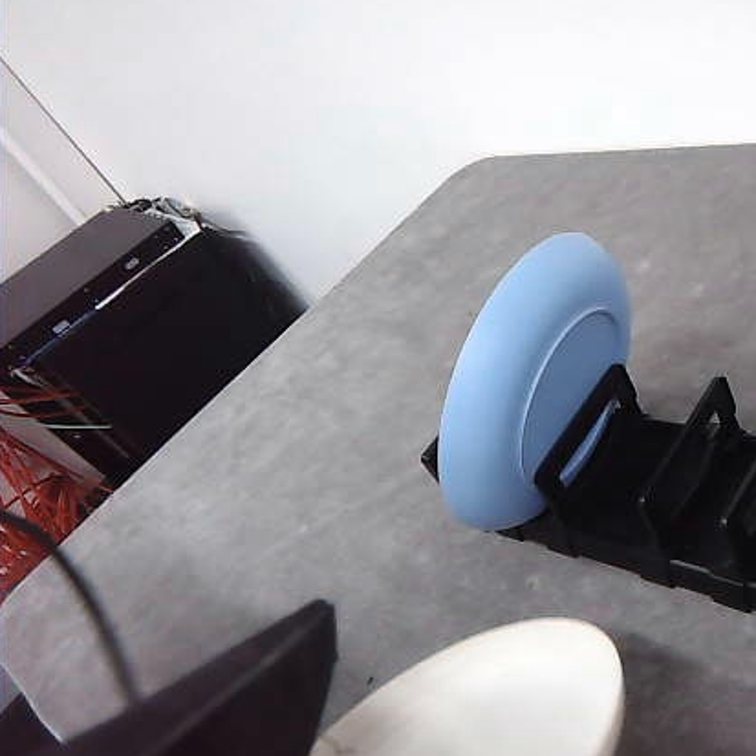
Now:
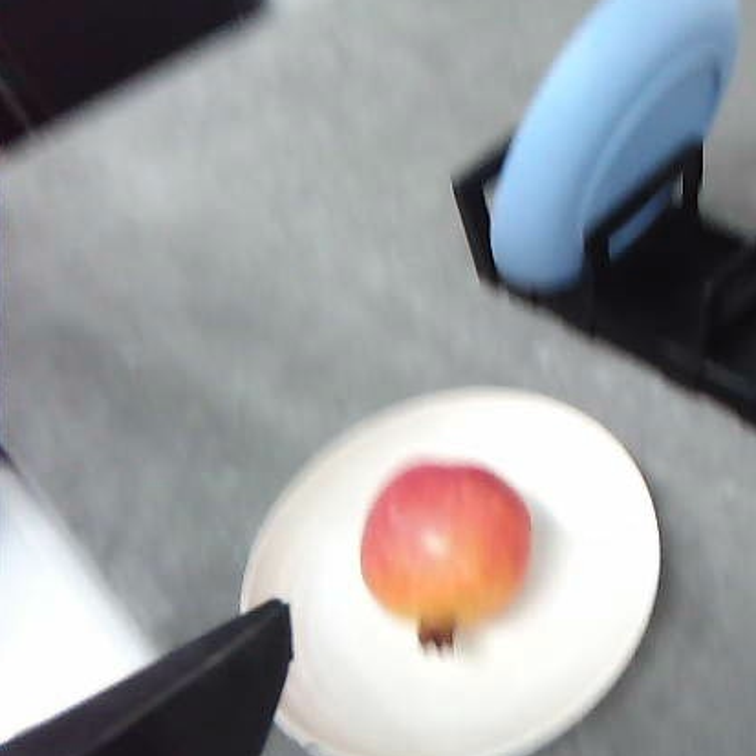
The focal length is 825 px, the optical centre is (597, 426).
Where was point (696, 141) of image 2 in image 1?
[616, 367]
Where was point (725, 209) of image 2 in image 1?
[669, 404]
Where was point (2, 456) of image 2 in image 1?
out of view
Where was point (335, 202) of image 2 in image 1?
[348, 488]
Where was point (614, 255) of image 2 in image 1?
[567, 480]
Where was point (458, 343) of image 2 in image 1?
[462, 592]
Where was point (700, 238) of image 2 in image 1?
[651, 437]
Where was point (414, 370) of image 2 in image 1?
[428, 629]
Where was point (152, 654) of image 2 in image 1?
out of view
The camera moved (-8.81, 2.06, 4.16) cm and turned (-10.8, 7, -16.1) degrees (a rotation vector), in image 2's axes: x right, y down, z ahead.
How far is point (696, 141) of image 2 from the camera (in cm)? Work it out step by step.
In image 1: (616, 367)
Lens distortion: small
Corrected for the turn = (616, 367) rotated by (10.8, -7, 16.1) degrees = (554, 202)
Shift in x = 554 - 696 = -142 px
Pixels from centre = 554 - 597 = -43 px
Depth = (focal length × move right - pixels from centre × move ahead) / shift = (825 × (-8.81) - (-43) × 4.16) / (-142) = (-7268.25 - (-178.88)) / (-142) = -7089.37 / (-142) = 49.9 cm
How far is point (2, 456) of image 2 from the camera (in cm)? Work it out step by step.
In image 1: out of view, so can't triangulate
Estimated depth ≈ 50.9 cm
